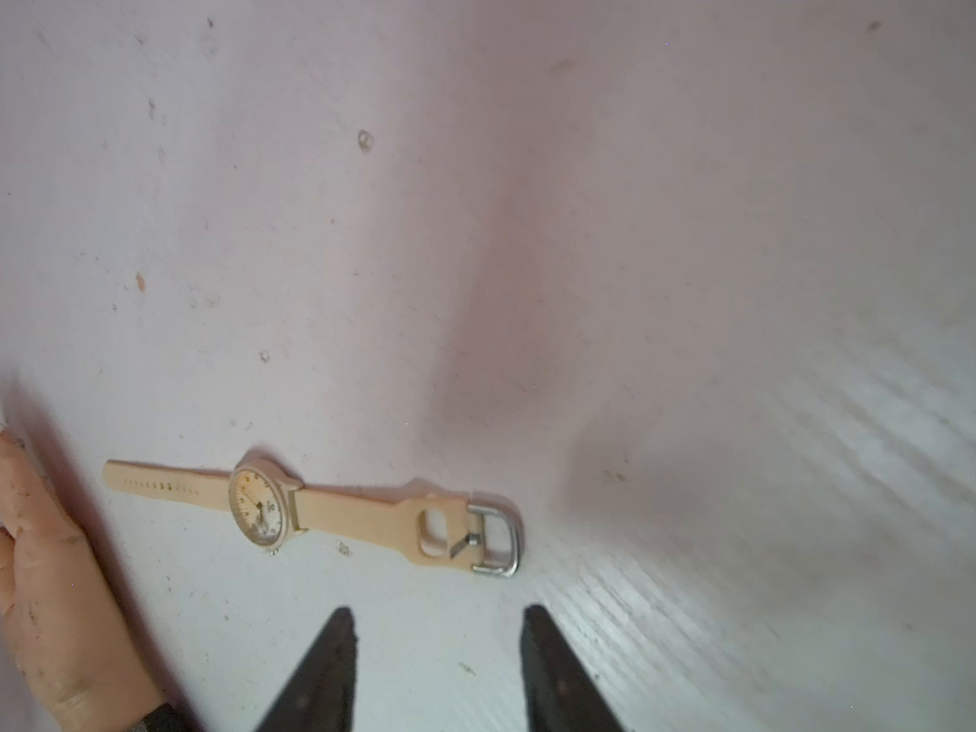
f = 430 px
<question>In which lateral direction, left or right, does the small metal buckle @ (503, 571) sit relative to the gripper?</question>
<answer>Right.</answer>
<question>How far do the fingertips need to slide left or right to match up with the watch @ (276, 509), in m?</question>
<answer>Left 0.068 m.</answer>
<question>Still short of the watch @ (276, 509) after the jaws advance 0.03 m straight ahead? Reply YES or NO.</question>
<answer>YES.</answer>
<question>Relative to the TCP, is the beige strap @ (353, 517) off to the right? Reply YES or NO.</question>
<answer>NO.</answer>
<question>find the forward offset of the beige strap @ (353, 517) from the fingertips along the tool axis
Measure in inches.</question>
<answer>~2.1 in.</answer>
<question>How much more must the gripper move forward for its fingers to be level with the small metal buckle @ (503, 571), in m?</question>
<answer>~0.028 m.</answer>
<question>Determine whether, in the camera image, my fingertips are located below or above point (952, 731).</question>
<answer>Above.</answer>
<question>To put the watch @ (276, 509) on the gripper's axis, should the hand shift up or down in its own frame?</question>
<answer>Down.</answer>
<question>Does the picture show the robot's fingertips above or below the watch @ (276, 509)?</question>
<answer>Below.</answer>
